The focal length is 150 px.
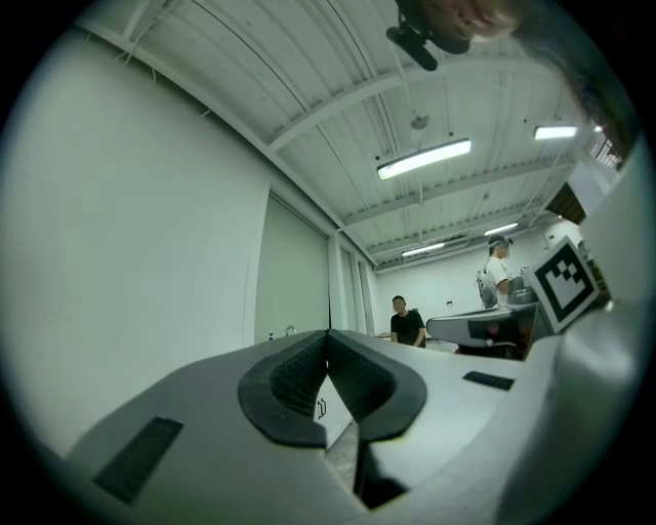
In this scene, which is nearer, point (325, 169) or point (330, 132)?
point (330, 132)

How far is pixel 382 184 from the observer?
2034 millimetres

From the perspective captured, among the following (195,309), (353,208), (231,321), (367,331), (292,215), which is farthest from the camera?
(367,331)

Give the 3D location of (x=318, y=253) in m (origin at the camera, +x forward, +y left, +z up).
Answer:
(2.373, 0.124, 0.082)

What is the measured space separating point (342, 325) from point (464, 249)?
170.70 inches

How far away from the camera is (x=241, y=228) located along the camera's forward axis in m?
1.076

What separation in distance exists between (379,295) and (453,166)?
4051mm

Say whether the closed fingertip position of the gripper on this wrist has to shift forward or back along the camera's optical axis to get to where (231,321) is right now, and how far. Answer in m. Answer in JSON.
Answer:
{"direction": "forward", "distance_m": 0.731}

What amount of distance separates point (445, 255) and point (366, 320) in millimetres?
3070

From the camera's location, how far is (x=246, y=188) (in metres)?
1.183

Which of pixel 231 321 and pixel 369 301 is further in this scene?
pixel 369 301

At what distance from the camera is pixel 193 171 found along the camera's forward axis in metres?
0.770

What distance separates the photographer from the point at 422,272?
4.419 metres

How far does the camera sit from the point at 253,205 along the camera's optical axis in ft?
4.028

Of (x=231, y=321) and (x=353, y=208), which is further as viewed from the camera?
(x=353, y=208)

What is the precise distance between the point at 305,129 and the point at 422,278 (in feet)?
16.015

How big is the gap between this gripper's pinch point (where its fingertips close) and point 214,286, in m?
0.983

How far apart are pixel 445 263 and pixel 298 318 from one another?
480.4 cm

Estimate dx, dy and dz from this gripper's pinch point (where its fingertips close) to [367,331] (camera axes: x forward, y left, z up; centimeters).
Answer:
(332.7, -97.6, -168.8)

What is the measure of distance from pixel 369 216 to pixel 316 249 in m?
1.071

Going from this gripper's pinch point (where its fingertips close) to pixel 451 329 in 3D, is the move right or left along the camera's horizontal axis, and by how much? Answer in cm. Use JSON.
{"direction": "right", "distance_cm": 12.8}

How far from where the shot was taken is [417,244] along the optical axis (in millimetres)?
3545

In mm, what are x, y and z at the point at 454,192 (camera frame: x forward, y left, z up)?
(1897, -2001, 1045)

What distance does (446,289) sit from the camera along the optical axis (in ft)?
13.086

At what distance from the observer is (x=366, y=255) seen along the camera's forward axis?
3.937 m

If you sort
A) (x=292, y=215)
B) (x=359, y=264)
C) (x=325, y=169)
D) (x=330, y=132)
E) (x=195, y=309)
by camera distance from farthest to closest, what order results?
(x=359, y=264) > (x=292, y=215) > (x=325, y=169) > (x=330, y=132) > (x=195, y=309)

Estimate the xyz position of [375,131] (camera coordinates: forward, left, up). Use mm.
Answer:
(1319, -520, 1344)
